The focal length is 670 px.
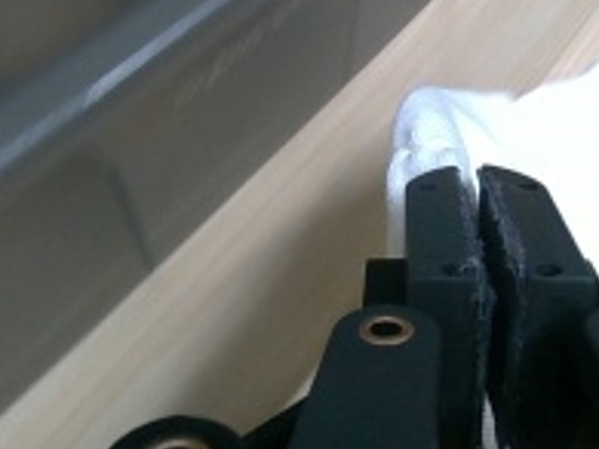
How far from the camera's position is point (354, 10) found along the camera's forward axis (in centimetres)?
16.6

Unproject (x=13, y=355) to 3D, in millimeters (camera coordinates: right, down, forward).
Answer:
(-54, 25, 141)

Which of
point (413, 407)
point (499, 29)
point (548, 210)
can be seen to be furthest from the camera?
point (499, 29)

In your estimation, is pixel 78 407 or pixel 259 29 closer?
pixel 259 29

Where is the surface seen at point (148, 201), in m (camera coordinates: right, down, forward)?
(-0.030, -0.005, 0.144)

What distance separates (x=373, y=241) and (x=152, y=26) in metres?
0.091

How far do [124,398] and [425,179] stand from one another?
0.287 ft

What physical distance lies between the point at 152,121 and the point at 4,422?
0.077m

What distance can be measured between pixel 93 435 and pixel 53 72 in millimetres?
88

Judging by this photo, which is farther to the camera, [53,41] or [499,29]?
[499,29]

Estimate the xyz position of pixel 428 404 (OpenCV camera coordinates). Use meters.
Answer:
(0.012, 0.016, 0.061)

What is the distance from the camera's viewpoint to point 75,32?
181mm

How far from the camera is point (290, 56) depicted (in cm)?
15.2

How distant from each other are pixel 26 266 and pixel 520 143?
127 millimetres

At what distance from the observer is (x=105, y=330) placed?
16.5 centimetres

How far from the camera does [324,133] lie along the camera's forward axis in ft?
0.628

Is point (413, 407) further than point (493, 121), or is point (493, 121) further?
point (493, 121)

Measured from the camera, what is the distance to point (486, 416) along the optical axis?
8.9cm

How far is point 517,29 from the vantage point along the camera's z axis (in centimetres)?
21.2

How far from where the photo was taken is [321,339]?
0.535 feet

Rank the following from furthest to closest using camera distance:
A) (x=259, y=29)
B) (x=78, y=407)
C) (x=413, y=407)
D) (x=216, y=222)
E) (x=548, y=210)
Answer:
(x=216, y=222) > (x=78, y=407) > (x=259, y=29) > (x=548, y=210) > (x=413, y=407)

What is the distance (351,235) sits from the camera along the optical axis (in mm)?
176
